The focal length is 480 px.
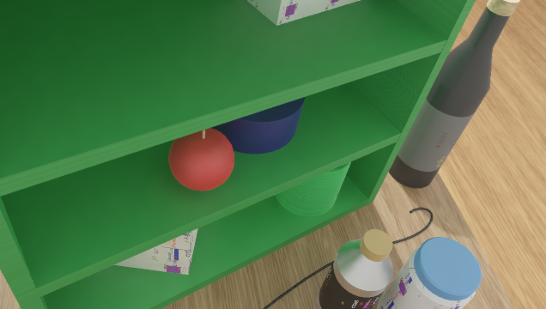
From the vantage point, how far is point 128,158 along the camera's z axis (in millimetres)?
487

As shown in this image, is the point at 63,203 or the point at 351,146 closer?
the point at 63,203

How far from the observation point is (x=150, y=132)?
0.334 metres

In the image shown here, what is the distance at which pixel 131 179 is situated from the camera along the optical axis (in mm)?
470

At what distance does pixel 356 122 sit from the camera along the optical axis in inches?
22.82

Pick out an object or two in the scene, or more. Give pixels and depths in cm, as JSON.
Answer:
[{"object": "bottle", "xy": [452, 97], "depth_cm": 59.8}, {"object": "jar", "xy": [428, 291], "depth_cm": 47.1}]

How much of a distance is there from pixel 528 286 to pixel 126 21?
6.017 feet

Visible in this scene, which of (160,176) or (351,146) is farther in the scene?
(351,146)

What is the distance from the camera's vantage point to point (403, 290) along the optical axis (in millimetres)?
499

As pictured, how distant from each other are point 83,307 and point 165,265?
0.093 m

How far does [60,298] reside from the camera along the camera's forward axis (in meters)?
0.516

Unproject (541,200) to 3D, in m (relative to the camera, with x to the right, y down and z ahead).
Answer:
(1.188, 0.203, 2.082)

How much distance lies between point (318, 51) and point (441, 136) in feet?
0.957

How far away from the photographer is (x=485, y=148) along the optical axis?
2.260 meters

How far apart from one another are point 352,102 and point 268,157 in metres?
0.153

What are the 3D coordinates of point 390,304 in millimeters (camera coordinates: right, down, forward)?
(132, 168, 531)

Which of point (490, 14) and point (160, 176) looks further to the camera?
point (490, 14)

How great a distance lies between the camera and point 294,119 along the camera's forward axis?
0.511 meters
